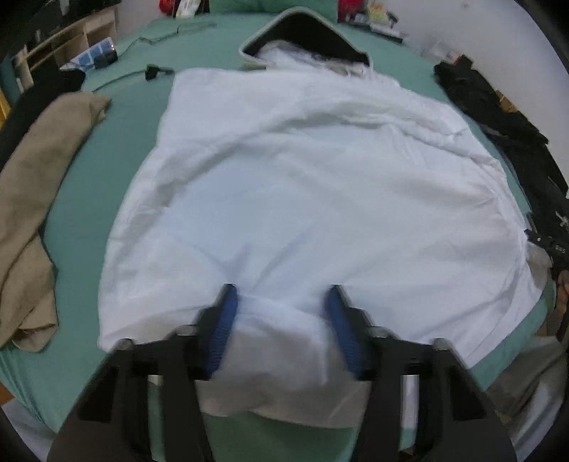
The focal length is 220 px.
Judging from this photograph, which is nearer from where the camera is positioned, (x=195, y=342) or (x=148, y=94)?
(x=195, y=342)

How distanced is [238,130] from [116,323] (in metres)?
0.172

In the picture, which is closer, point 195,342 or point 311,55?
point 195,342

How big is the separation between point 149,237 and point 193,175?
5.4 centimetres

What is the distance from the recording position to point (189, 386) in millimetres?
48

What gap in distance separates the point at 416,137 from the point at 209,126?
10.01 inches

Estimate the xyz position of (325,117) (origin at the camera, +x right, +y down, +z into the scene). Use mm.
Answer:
(47, -121, 206)

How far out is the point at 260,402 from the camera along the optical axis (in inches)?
3.65

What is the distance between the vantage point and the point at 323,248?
137 millimetres

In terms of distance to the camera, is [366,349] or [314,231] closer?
[366,349]

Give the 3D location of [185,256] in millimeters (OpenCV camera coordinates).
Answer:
(-56, 14, 119)

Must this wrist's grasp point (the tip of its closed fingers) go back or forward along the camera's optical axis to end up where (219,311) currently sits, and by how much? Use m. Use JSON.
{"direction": "back", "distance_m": 0.040}

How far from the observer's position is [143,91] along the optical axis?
21.7 cm

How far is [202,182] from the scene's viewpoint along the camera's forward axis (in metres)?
0.144

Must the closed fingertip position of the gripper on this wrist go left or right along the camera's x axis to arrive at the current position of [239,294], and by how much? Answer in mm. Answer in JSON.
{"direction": "left", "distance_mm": 24}

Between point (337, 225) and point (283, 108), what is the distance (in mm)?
135

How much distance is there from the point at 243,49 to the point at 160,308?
0.319m

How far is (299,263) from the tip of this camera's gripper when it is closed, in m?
0.019

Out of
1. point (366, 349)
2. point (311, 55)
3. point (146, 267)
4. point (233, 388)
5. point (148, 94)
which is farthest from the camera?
point (311, 55)

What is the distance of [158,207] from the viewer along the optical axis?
0.421 ft

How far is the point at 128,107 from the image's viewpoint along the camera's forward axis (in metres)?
0.199

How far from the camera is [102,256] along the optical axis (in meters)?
0.118

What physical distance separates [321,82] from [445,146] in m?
0.203

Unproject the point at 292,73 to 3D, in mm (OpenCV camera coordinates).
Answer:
(15, -211, 236)

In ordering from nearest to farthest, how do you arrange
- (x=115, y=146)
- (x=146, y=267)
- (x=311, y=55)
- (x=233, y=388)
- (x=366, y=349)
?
(x=366, y=349) < (x=233, y=388) < (x=146, y=267) < (x=115, y=146) < (x=311, y=55)

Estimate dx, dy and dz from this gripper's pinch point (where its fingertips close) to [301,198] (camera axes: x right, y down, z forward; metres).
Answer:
(0.014, -0.058, 0.019)

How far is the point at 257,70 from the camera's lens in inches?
10.13
